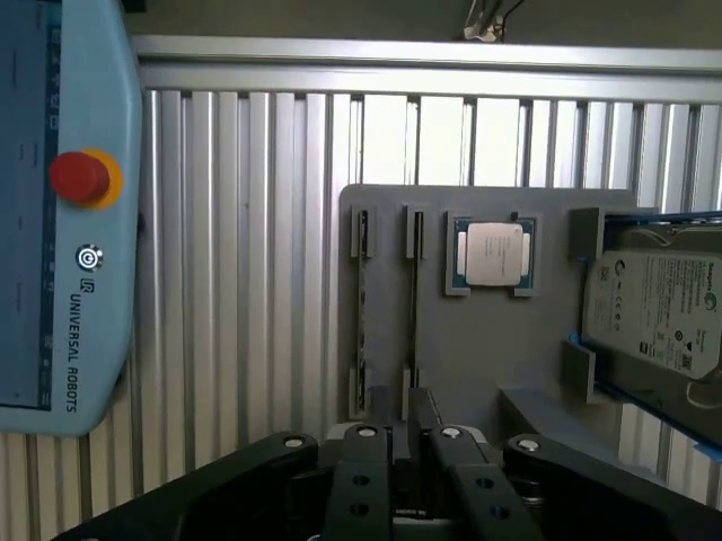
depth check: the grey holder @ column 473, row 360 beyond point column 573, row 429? Yes
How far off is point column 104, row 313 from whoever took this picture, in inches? I'd say 11.1 in.
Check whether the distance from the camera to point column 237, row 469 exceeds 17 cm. No
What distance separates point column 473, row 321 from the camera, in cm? That's 31.6 cm.
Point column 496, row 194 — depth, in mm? 309 mm from the camera.
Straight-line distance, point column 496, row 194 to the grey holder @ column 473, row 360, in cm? Roughly 11.9 cm.
